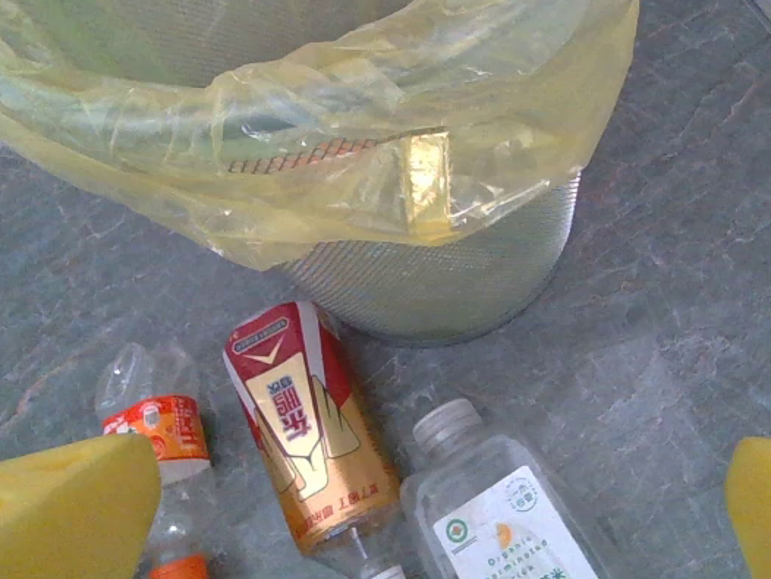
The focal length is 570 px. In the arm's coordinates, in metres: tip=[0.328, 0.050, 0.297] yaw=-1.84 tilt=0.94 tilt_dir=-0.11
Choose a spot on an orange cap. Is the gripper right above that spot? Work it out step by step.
Orange cap: pixel (182, 575)
Spot straight below the gripper: (537, 514)
Offset right in the picture: about -0.205 m
Offset up in the picture: about -0.030 m
Picture right, in the arm's axes = (cos(yaw), sin(yaw)) = (cos(-1.84), sin(-1.84)) = (-0.266, -0.964)
Picture up, in the arm's axes = (-sin(yaw), cos(yaw)) = (0.964, -0.266)
Move = offset right * picture right + offset up * picture up = -0.205 * (-0.266, -0.964) + (-0.030) * (0.964, -0.266) = (0.026, 0.206) m
New position = tip + move = (0.328, 0.050) + (0.026, 0.206) = (0.354, 0.256) m
Length of the move = sqrt(0.026^2 + 0.206^2) = 0.208 m
Lined up (within 0.02 m)? 0.208 >= 0.02, so no
